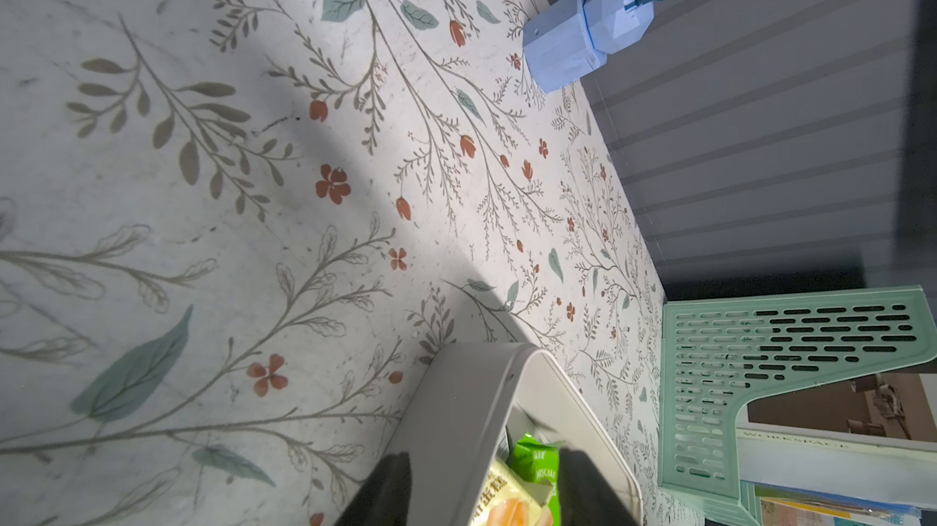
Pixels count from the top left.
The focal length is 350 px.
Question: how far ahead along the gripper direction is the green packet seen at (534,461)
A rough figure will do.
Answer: 8 cm.

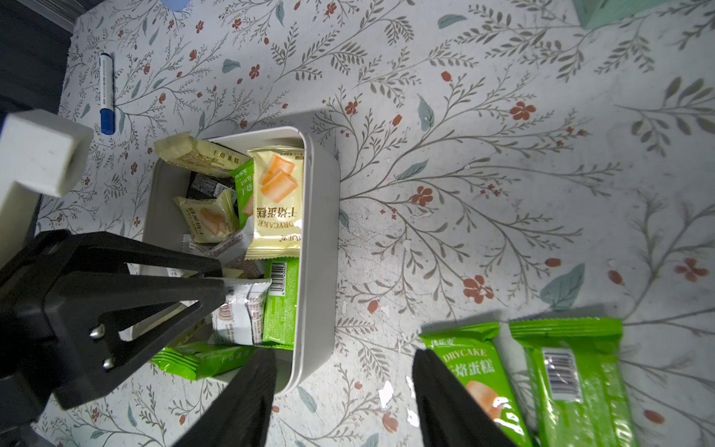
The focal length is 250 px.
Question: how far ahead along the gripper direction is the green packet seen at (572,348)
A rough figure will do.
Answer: 4 cm.

